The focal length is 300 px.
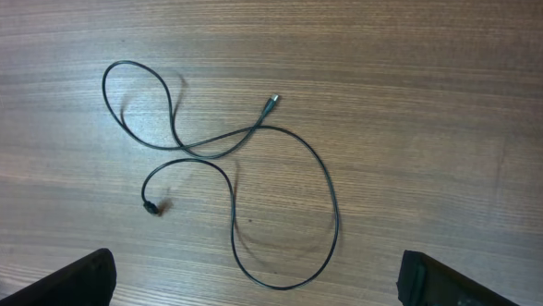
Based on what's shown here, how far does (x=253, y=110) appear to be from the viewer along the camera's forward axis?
1.194 feet

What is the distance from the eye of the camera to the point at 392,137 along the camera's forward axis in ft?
1.131

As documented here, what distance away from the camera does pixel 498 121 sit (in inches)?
13.04

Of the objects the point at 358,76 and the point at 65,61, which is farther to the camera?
the point at 65,61

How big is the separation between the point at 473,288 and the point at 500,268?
34.6 cm

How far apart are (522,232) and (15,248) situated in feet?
2.101

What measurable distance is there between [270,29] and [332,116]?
13.0 cm

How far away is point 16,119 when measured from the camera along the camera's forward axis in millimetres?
405

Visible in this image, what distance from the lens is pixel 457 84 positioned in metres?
0.336

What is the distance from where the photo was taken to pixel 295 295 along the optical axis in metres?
0.360

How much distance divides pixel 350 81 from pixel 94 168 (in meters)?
0.346

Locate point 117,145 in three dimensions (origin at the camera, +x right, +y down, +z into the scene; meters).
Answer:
(-0.202, -0.010, 0.387)

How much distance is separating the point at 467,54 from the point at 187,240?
39.3 centimetres

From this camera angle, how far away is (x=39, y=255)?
40.3cm

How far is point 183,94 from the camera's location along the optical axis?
0.375 m

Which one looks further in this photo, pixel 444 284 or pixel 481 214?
pixel 481 214

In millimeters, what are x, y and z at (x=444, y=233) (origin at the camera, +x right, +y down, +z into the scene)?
(194, 90, 339)

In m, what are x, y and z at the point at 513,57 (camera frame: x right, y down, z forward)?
(0.261, -0.102, 0.329)

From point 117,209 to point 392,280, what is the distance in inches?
13.85

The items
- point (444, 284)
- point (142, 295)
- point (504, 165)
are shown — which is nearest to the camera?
point (444, 284)

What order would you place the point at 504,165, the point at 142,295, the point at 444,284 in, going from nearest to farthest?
the point at 444,284
the point at 504,165
the point at 142,295

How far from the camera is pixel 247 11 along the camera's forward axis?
36.4cm
